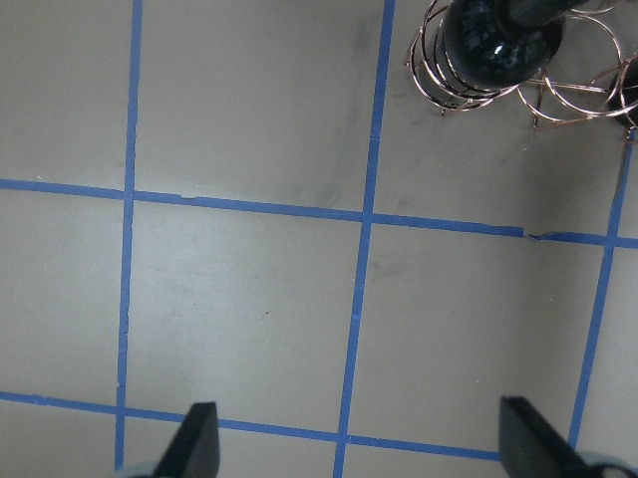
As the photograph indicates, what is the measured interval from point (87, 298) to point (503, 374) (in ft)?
1.456

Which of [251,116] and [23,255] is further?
[23,255]

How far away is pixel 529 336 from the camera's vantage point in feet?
1.525

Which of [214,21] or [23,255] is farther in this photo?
[23,255]

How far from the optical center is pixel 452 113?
44.0 cm

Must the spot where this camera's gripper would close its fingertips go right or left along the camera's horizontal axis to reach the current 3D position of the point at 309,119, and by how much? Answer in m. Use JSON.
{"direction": "left", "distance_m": 0.026}

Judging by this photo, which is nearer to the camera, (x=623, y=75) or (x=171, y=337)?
(x=623, y=75)

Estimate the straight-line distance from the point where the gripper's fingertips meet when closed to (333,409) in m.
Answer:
0.353

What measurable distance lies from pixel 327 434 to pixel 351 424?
0.093 ft

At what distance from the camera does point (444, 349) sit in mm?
472

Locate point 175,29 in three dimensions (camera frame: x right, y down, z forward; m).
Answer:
(-0.145, -0.201, 0.447)

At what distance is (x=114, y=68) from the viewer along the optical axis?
0.456 m

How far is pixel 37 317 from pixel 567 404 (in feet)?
1.864

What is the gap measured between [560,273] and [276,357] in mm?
299

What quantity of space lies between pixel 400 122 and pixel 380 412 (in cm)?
29.9

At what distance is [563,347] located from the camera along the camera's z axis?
0.464 m

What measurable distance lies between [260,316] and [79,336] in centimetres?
20.1

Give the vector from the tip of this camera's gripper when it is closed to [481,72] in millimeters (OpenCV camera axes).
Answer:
(86, -162, 125)

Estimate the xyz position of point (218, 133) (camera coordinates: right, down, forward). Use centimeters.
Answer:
(-10.5, -10.2, 45.8)

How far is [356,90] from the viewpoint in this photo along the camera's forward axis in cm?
44.3

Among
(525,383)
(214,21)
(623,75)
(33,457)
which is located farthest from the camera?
(33,457)

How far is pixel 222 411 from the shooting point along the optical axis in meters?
0.498

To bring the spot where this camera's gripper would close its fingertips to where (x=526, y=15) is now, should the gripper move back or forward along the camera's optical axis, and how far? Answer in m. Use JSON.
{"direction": "forward", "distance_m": 0.080}

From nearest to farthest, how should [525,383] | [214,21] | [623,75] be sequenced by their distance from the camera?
[623,75] → [214,21] → [525,383]

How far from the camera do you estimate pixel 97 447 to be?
51.4 cm

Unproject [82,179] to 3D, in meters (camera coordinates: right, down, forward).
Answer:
(-0.250, -0.058, 0.473)

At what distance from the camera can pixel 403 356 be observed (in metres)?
0.476
